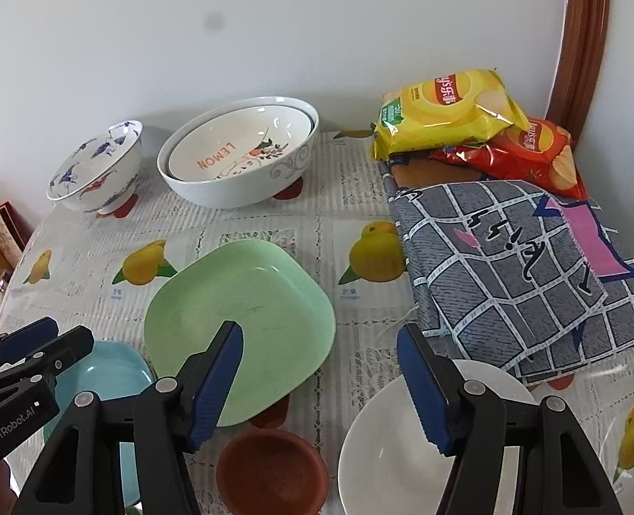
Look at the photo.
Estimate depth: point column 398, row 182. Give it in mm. 316
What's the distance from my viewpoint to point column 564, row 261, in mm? 206
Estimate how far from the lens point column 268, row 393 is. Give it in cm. 19.5
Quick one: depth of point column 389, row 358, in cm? 21.4
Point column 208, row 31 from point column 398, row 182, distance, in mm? 333
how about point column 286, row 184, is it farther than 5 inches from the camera yep
